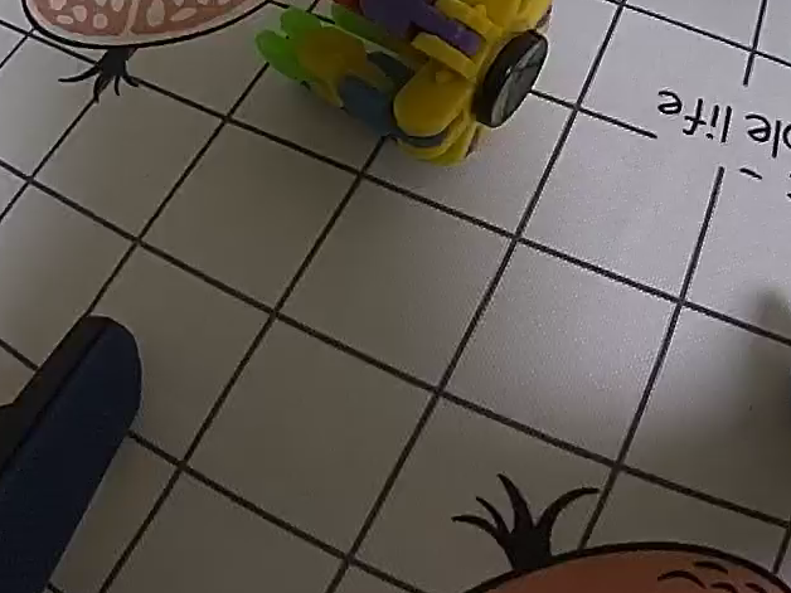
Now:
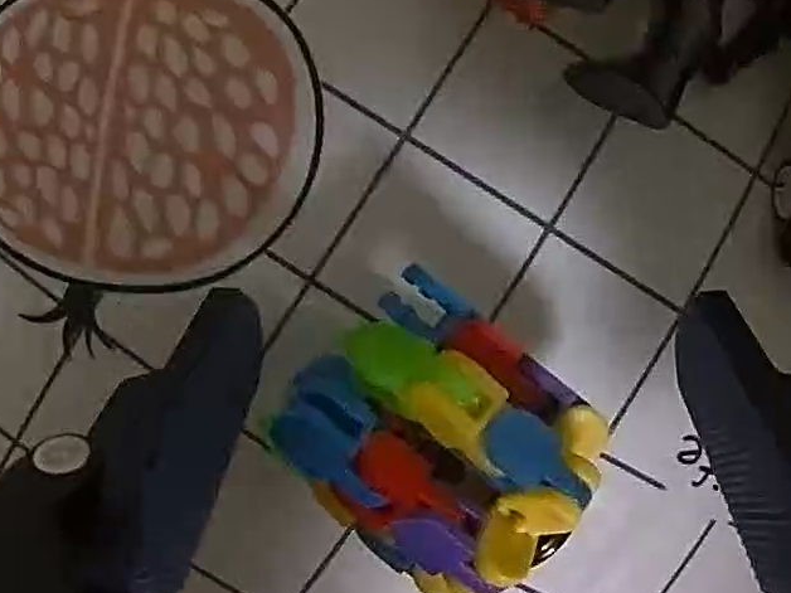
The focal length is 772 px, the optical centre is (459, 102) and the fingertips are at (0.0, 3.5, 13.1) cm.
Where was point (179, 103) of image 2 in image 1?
out of view
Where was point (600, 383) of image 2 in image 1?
[563, 56]
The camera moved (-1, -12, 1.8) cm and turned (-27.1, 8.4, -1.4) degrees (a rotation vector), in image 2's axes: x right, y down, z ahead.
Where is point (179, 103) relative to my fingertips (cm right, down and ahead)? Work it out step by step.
In image 1: out of view, so can't triangulate
Estimated depth ≈ 12.1 cm
Right of the camera ≈ -4.6 cm
Down from the camera ≈ 0.0 cm
Offset = (right, down, depth) − fingertips = (-4.6, 0.0, 12.1) − (0.0, 3.5, 13.1) = (-4.6, -3.5, -1.0) cm
Would closing now pinch that exact spot? no
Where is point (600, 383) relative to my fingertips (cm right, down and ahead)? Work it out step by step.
In image 1: (563, 56)
Lens distortion: large, but it has little effect on this depth
Corrected for the turn = (563, 56) rotated by (27.1, -8.4, 1.4) degrees = (460, -349)
Shift in y = -349 − 383 = -732 px
Pixels from centre = -349 − 102 = -451 px
Depth = (focal length × move down − pixels from centre × move ahead) / shift = (772 × (-12) − (-451) × 1.8) / (-732) = (-9264 − (-811.8)) / (-732) = -8452.2 / (-732) = 11.5 cm
Right of the camera ≈ 2.2 cm
Down from the camera ≈ 4.5 cm
Offset = (right, down, depth) − fingertips = (2.2, 4.5, 11.5) − (0.0, 3.5, 13.1) = (2.2, 1.0, -1.6) cm
Would closing now pinch that exact spot? maybe
